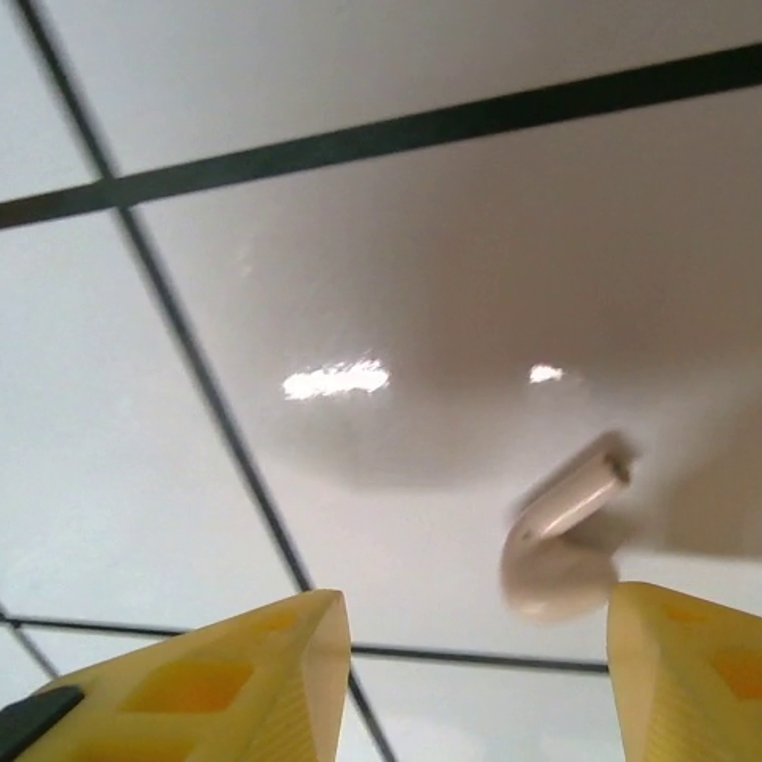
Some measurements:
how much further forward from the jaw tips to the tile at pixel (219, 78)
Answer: Approximately 0.6 inches.
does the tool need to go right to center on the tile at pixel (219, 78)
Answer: nope
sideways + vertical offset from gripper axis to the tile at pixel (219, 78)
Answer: Left 1.2 inches, up 2.8 inches.
